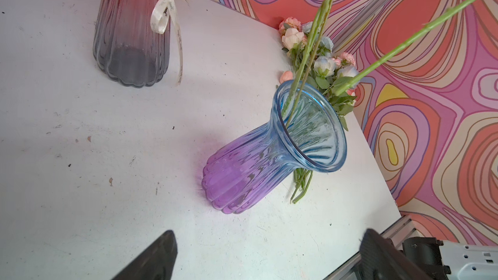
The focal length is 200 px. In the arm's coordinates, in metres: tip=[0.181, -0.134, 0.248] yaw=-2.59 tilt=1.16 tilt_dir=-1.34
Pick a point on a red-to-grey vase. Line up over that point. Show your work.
Red-to-grey vase: pixel (129, 35)
Spot straight below the gripper: (160, 263)
Gap right in the picture ≈ -0.122 m
Gap up in the picture ≈ 0.236 m
Picture right, in the arm's axes = (cos(yaw), sin(yaw)) = (cos(-2.59), sin(-2.59)) = (-0.852, -0.524)
Picture up, in the arm's axes = (-sin(yaw), cos(yaw)) = (0.524, -0.852)
Move = gap right * picture right + gap up * picture up = -0.122 * (-0.852, -0.524) + 0.236 * (0.524, -0.852) = (0.228, -0.137) m
Goal = tip + move = (0.181, -0.134) + (0.228, -0.137) = (0.409, -0.271) m
Distance to move = sqrt(0.228^2 + (-0.137)^2) = 0.266 m
Already lined up (within 0.02 m)? 0.266 >= 0.02, so no
